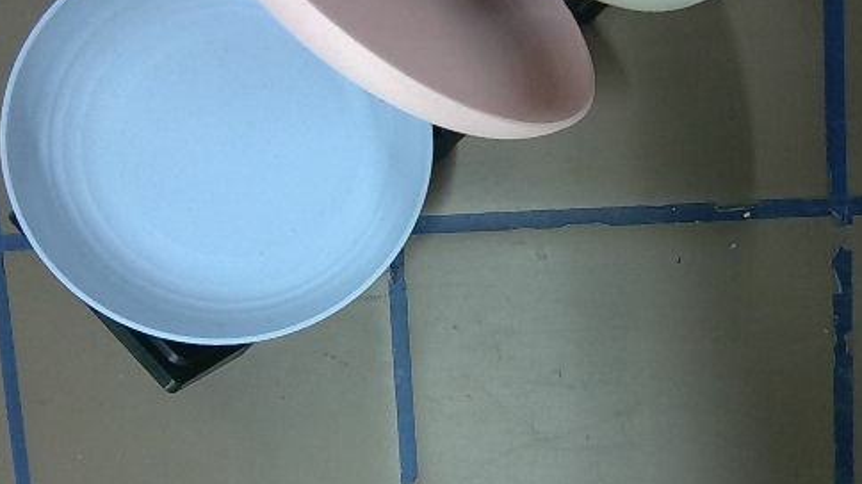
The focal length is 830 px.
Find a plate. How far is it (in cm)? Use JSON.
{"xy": [214, 189], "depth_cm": 44.4}
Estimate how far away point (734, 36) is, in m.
0.427
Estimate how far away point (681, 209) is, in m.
0.439
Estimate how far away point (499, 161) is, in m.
0.449
